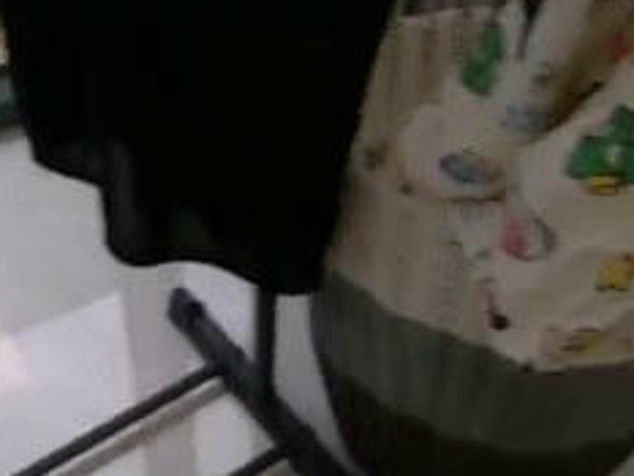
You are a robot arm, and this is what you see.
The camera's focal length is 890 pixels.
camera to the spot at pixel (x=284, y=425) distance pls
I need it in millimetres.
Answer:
The spot at pixel (x=284, y=425) sits about 1096 millimetres away.
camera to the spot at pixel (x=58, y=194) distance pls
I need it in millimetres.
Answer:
The spot at pixel (x=58, y=194) sits about 1460 millimetres away.
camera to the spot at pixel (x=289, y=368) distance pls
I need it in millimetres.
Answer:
The spot at pixel (x=289, y=368) sits about 1193 millimetres away.
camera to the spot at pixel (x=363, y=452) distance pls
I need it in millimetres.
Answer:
The spot at pixel (x=363, y=452) sits about 1027 millimetres away.
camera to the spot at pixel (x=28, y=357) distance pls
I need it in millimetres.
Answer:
The spot at pixel (x=28, y=357) sits about 1248 millimetres away.
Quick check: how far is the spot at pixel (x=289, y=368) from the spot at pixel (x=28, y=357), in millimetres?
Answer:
I'd say 385 millimetres.
